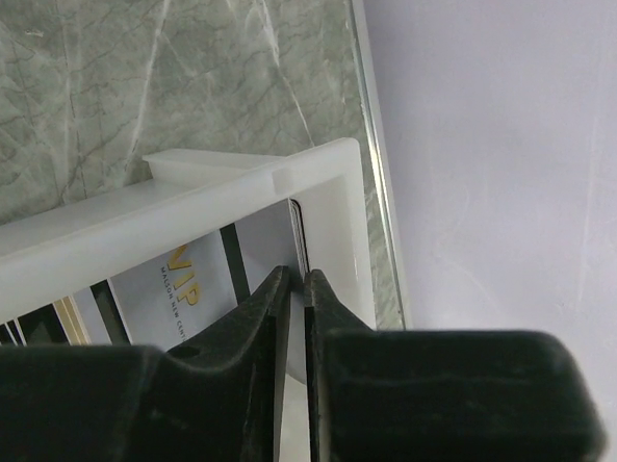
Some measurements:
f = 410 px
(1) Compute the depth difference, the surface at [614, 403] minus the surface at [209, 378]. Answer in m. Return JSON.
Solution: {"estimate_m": 0.255}
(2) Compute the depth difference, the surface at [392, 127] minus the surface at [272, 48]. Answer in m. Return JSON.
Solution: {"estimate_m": 0.116}
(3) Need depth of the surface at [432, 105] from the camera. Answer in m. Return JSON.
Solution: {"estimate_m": 0.285}
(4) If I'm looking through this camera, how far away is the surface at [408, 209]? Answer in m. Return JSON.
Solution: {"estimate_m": 0.346}
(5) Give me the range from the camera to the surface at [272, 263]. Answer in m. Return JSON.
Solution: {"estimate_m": 0.156}
